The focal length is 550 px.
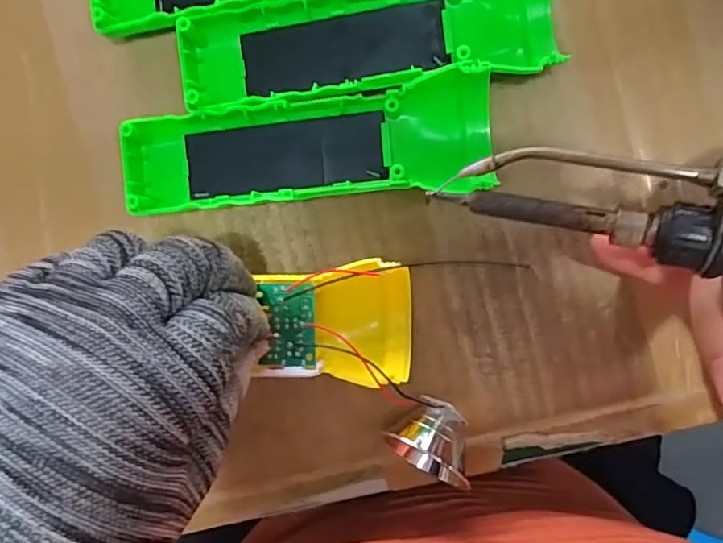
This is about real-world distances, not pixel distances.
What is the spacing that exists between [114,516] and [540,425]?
185mm

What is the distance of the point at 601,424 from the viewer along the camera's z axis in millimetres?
249

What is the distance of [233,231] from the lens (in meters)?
0.257

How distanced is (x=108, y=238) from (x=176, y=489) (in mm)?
82

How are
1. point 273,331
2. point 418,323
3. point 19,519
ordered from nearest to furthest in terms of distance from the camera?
point 19,519
point 273,331
point 418,323

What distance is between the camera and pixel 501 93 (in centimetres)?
24.7

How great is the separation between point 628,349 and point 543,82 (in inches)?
4.97

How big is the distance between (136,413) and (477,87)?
18.1 centimetres

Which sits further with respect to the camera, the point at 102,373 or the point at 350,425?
the point at 350,425

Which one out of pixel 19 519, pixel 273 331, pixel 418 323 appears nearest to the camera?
pixel 19 519

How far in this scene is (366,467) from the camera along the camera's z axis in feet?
0.841

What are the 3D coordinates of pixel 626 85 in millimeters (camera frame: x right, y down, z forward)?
(119, -84, 246)

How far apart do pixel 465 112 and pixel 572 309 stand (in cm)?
10.1

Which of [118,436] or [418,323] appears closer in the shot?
[118,436]

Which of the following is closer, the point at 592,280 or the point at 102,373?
the point at 102,373

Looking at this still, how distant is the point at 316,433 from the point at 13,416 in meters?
0.144

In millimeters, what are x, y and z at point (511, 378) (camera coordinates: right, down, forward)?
(69, 49, 251)

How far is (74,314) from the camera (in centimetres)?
14.8

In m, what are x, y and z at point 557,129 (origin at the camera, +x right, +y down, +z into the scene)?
(0.088, -0.064, 0.246)

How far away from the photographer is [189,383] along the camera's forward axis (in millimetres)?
153

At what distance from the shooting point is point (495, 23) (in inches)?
9.46

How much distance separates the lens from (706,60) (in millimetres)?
244

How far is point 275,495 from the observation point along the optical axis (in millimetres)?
262
